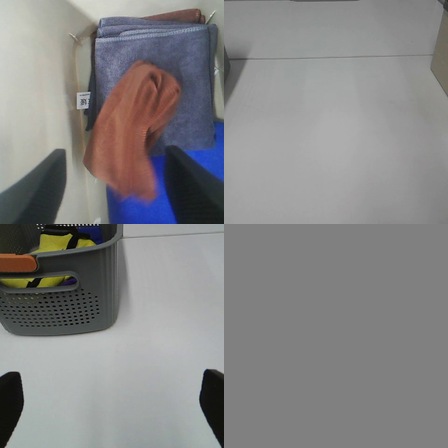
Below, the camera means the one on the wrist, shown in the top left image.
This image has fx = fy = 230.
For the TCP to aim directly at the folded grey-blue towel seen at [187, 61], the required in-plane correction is 4.0 inches to the right and 0.6 inches up.
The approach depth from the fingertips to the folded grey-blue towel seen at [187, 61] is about 7.9 inches.
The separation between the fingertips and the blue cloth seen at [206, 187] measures 2.0 inches.
